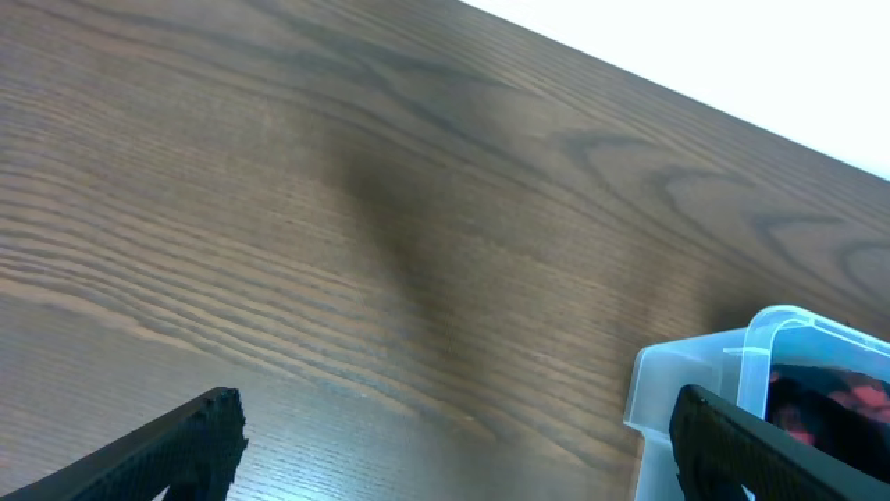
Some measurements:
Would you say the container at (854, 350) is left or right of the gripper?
Right!
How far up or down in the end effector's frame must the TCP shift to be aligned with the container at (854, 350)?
Down 9.1 centimetres.
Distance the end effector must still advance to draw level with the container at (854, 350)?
Roughly 13.5 centimetres.
